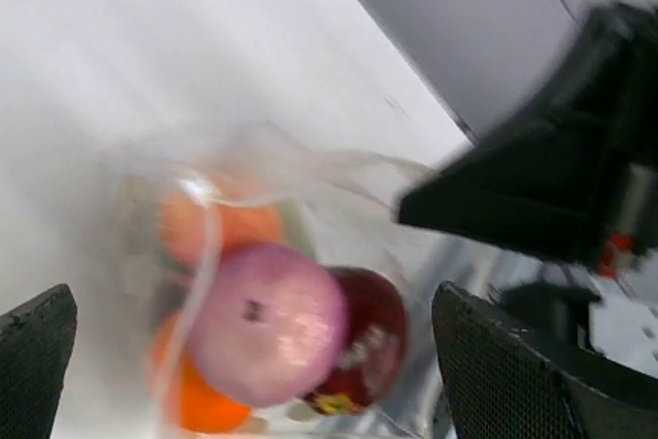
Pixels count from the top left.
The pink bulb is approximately 7.0 cm in width.
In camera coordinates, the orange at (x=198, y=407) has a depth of 32.0 cm.
